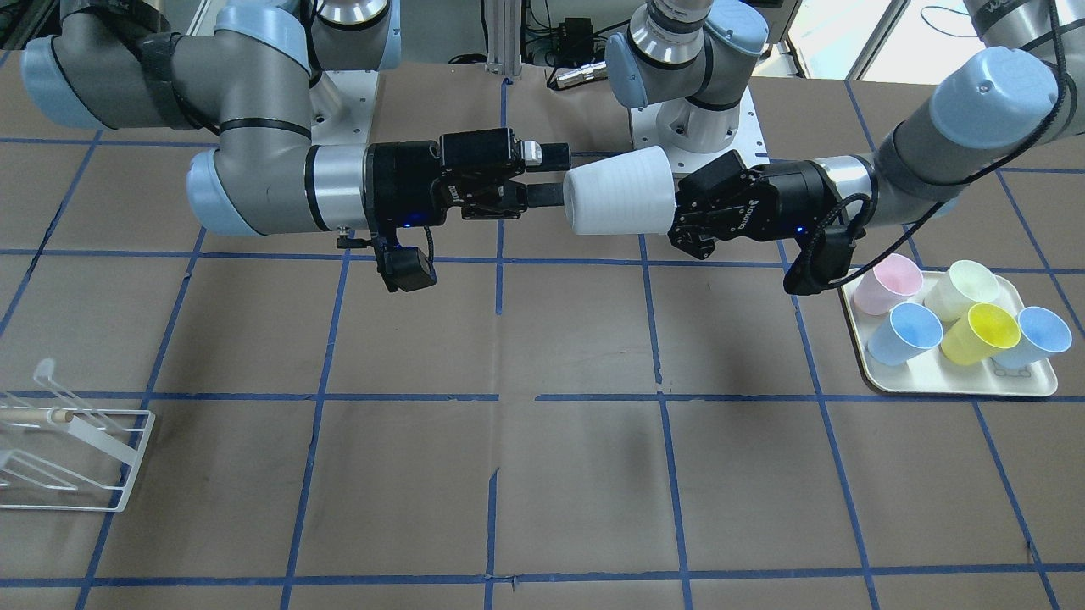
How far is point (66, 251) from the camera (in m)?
0.94
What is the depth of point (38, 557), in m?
0.72
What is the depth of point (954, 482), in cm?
82.4
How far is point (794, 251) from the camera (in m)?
1.00
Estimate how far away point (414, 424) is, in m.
0.83
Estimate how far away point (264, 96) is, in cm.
49.8
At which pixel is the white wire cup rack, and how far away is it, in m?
(57, 454), 0.781 m
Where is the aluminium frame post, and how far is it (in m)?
(503, 17), 1.090 m
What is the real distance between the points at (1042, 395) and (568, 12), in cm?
207.5
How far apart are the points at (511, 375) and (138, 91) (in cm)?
55.3
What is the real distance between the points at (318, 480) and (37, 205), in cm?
70.6
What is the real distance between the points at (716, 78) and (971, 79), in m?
0.53
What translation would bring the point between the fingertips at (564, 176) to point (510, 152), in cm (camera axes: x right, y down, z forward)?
-4.5, -0.3, -7.1
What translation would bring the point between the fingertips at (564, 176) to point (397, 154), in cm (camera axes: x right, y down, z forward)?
-14.2, -1.1, -3.4
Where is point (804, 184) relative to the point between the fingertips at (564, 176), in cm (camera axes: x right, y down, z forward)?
22.3, 0.4, 1.4
